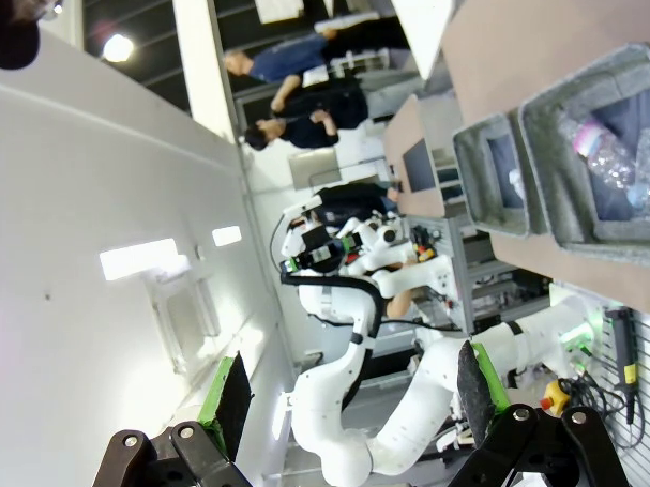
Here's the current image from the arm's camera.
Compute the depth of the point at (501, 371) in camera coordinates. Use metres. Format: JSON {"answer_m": 0.764}
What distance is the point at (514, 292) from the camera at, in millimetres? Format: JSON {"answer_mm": 2496}
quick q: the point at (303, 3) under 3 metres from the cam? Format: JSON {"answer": false}
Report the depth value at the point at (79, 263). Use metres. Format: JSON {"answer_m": 1.854}
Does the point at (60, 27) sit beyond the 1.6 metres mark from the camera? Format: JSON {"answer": true}
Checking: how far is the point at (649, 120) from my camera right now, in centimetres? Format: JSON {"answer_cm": 32.1}
